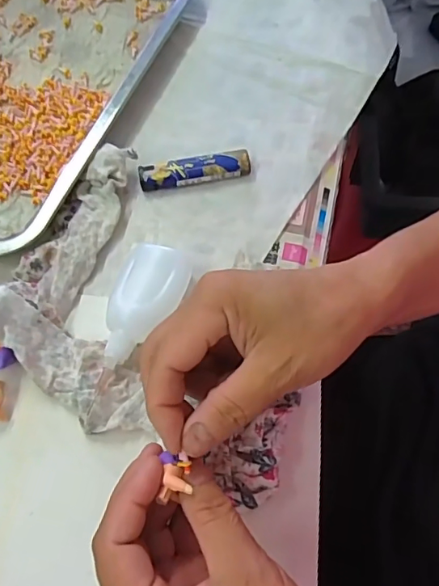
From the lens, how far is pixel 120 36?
445 mm

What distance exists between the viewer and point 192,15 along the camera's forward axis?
0.456 meters

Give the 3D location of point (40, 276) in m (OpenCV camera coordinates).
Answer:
(-0.122, -0.010, 0.331)

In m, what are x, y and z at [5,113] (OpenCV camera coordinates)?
(-0.173, -0.143, 0.403)

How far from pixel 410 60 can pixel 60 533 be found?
29.36 inches

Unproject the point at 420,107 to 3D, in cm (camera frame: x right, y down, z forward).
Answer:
(23.9, -22.0, 64.9)

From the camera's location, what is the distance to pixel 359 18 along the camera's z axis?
450 millimetres

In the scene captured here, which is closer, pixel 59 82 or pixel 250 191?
pixel 250 191

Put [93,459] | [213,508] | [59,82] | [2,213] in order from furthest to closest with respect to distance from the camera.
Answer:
[59,82], [2,213], [93,459], [213,508]

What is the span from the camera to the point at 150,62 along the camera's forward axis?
410 millimetres

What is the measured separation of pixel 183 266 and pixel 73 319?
8.4cm

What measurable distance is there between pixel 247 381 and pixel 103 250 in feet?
0.550

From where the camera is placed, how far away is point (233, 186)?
1.227 ft

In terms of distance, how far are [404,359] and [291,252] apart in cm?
11.7

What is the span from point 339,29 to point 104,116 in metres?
0.205

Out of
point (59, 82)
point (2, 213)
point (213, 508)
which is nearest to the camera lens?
point (213, 508)

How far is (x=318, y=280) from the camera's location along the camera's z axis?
245 millimetres

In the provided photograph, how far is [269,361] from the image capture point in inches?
9.09

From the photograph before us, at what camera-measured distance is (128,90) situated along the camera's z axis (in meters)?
0.395

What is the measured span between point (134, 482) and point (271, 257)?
184 millimetres

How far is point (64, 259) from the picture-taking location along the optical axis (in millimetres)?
334

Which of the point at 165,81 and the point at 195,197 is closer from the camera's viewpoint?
the point at 195,197

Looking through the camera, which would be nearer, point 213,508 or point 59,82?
point 213,508
